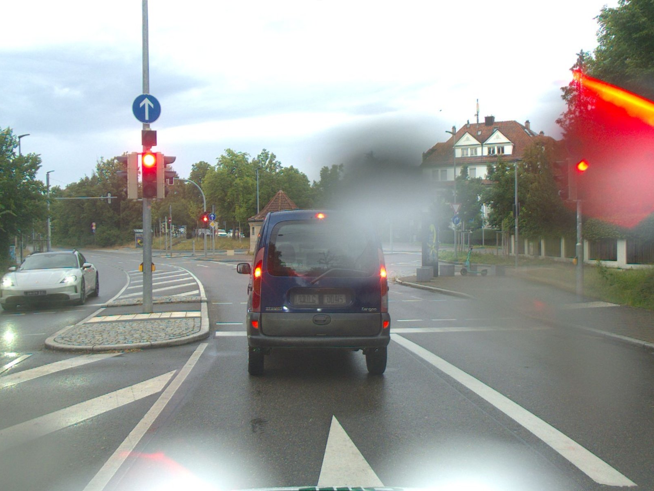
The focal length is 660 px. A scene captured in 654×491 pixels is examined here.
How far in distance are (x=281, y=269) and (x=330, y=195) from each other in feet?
237

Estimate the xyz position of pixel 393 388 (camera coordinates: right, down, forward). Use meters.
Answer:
(0.70, 1.45, 7.00)

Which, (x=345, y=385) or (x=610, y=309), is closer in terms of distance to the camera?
(x=345, y=385)

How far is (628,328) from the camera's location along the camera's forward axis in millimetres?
10845

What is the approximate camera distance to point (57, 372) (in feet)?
26.0

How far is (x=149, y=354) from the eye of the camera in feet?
29.7

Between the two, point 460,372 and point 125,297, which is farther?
point 125,297

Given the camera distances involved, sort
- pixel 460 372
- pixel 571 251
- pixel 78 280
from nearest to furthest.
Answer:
pixel 460 372, pixel 78 280, pixel 571 251

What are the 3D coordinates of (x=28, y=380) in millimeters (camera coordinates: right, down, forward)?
(-3443, 1486, 7561)

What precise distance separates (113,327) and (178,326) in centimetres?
112

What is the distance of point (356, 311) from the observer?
7.11m

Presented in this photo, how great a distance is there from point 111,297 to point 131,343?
10.6m

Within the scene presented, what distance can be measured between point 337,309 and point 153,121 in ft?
26.8

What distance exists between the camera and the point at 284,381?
277 inches

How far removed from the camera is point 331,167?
259ft

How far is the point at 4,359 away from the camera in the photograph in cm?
899

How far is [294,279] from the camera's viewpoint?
7.06 m

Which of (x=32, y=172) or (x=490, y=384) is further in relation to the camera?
(x=32, y=172)

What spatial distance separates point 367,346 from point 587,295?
35.2ft

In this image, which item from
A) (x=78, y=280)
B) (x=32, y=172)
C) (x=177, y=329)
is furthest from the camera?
(x=32, y=172)

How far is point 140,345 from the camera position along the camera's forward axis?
933cm

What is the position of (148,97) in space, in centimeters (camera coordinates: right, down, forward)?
(-370, -292, 1364)

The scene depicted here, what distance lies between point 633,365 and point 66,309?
13167 mm
